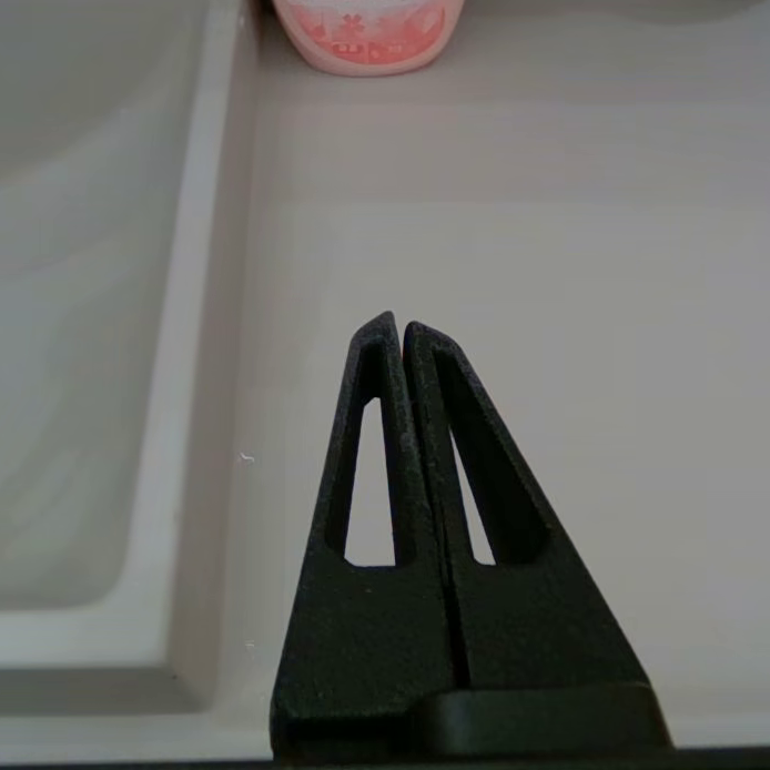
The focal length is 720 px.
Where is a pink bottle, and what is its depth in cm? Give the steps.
Location: (368, 19)
Endpoints: (283, 23), (455, 23)
Size in the image = 455 - 283 = 172 px
True size: about 9.3 cm
Depth = focal length * true size / size in the image = 720 * 9.3 / 172 = 38.9 cm
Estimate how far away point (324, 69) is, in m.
0.401
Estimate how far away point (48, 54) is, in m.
0.376
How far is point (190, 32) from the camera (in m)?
0.364
